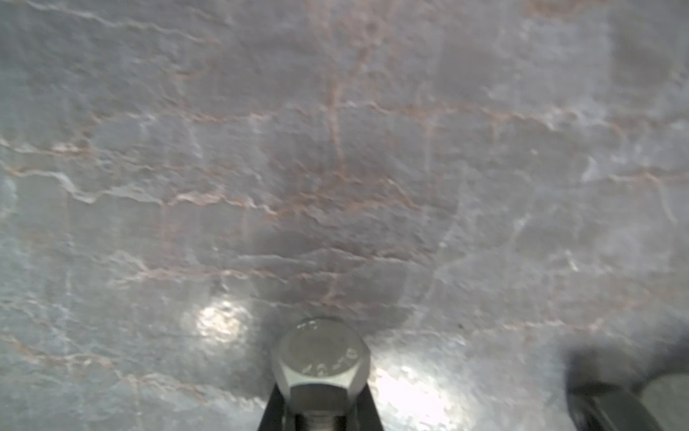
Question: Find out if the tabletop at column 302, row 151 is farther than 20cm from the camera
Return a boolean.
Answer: false

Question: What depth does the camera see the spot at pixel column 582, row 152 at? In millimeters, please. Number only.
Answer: 91

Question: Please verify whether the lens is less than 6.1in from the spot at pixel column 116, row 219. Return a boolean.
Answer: true

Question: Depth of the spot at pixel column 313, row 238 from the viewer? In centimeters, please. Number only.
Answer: 8.9

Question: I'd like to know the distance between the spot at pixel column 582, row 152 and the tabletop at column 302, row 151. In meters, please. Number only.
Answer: 0.078

